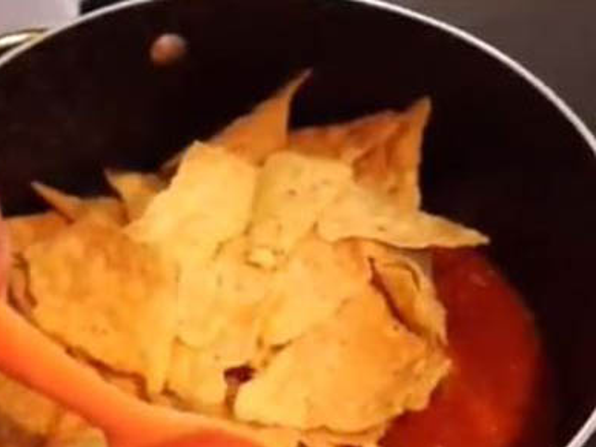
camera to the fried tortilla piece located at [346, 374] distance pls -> 80.3 cm
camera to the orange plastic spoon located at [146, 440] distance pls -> 74.0 cm
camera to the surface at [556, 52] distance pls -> 89.6 cm
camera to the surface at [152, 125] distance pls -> 87.0 cm
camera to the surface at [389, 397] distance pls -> 79.2 cm
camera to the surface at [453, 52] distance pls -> 82.4 cm
